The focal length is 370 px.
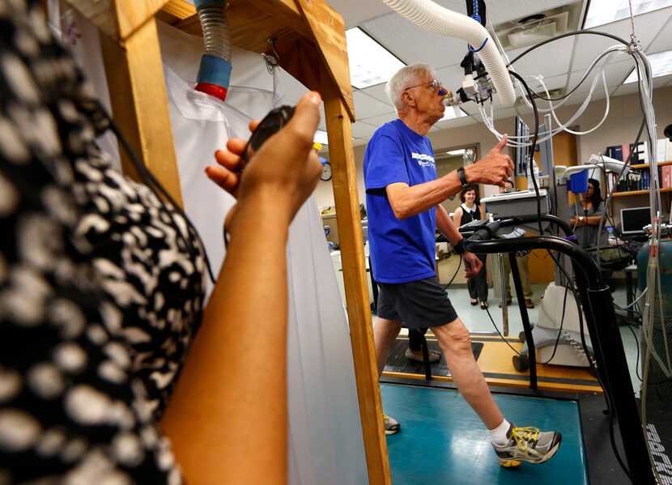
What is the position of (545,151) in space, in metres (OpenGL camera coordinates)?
(1.43, 0.62, -2.54)

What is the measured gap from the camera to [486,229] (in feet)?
4.67

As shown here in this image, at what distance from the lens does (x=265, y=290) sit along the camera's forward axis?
1.22ft

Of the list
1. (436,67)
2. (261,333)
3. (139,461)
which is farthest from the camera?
(436,67)

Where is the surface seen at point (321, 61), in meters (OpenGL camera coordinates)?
(-0.04, 0.50, -1.02)

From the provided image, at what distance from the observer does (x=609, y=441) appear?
1.61 meters

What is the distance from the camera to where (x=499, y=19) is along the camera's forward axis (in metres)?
3.01

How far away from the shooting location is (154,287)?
1.21ft

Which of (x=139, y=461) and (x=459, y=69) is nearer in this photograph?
(x=139, y=461)

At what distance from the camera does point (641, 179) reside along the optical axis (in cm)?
479

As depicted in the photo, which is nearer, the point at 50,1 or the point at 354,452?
the point at 50,1

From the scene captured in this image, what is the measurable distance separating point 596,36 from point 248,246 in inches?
177

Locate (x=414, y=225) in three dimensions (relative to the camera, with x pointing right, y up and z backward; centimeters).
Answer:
(36, 8, -171)

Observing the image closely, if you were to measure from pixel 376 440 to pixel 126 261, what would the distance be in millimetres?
922

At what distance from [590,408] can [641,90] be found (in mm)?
1472

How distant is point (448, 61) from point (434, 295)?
10.5ft

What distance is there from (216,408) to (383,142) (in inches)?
58.4

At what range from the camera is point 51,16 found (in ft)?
1.89

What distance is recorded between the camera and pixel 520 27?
125 inches

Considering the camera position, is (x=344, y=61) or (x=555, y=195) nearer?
(x=344, y=61)

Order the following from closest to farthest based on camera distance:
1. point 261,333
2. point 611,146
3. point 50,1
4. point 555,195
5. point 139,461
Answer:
point 139,461
point 261,333
point 50,1
point 555,195
point 611,146

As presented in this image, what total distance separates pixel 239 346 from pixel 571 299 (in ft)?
8.18

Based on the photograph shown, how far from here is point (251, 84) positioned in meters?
1.17
